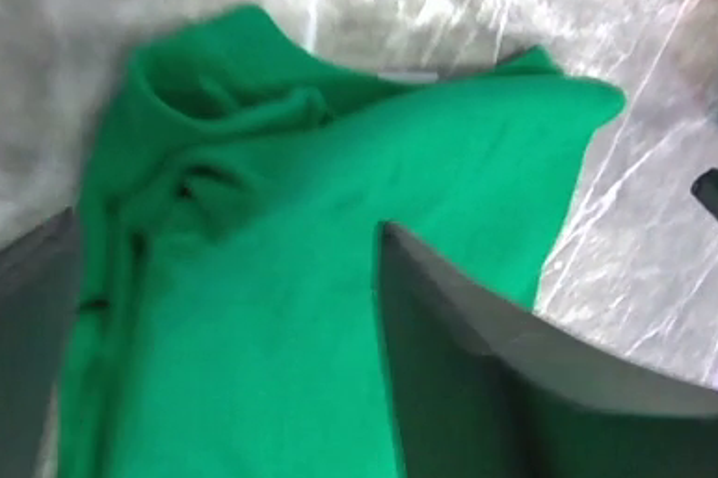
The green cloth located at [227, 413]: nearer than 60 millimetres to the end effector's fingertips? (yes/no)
No.
